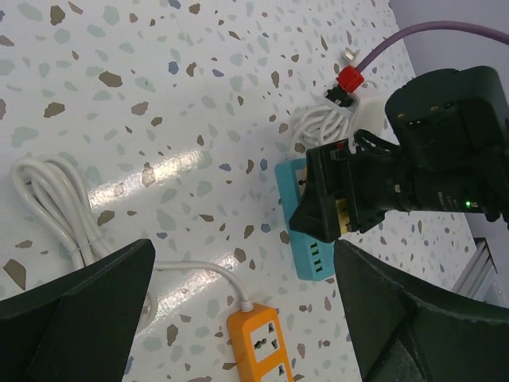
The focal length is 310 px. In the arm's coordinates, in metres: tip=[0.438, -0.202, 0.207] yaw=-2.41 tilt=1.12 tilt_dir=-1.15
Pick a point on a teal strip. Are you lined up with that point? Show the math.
Teal strip: at (305, 255)
Going straight down, the gripper lands at: (145, 248)
Gap right in the picture: about 0.192 m
Gap up in the picture: about -0.009 m
Picture right, in the arm's axes = (cos(yaw), sin(yaw)) = (cos(-2.41), sin(-2.41)) = (-0.744, -0.668)
Picture up, in the arm's axes = (-sin(yaw), cos(yaw)) = (0.668, -0.744)
Move = gap right * picture right + gap up * picture up = 0.192 * (-0.744, -0.668) + (-0.009) * (0.668, -0.744) = (-0.149, -0.122) m
Goal = tip + move = (0.438, -0.202) + (-0.149, -0.122) = (0.289, -0.324) m
Length of the move = sqrt((-0.149)^2 + (-0.122)^2) = 0.193 m
Lined up (within 0.02 m)? 0.193 >= 0.02, so no
